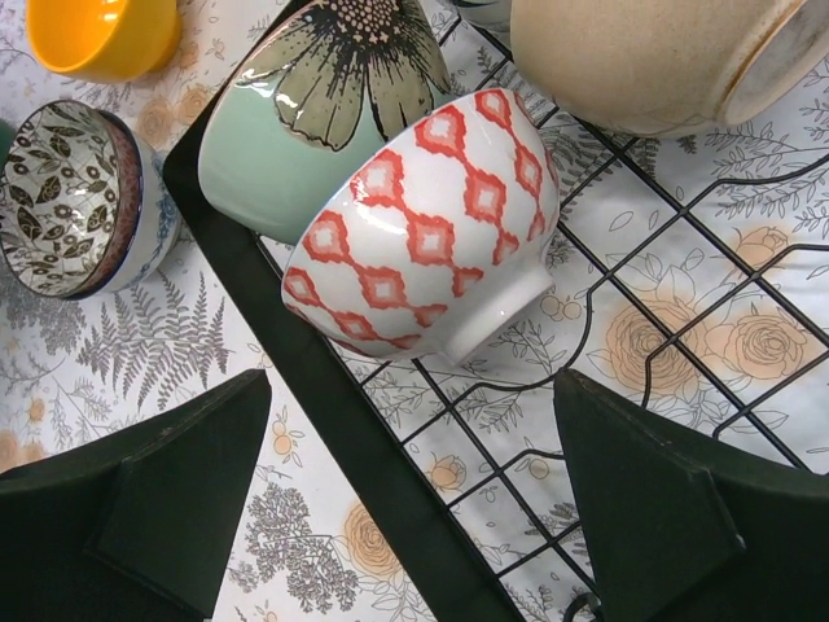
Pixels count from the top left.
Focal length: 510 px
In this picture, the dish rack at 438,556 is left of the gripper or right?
Relative to the gripper, the dish rack at 438,556 is on the right.
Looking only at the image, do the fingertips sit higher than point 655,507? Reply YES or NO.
YES.
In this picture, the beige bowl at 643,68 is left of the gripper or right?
Relative to the gripper, the beige bowl at 643,68 is on the right.
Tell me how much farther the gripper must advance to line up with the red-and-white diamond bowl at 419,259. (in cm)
Along where the gripper points, the separation between its tips and the red-and-white diamond bowl at 419,259 is 2.7 centimeters.
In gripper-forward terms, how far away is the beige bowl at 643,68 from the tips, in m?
The along-axis distance from the fingertips to the beige bowl at 643,68 works out to 0.066 meters.
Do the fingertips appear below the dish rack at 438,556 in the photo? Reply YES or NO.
NO.
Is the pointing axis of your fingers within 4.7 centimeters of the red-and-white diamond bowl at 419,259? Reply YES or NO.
YES
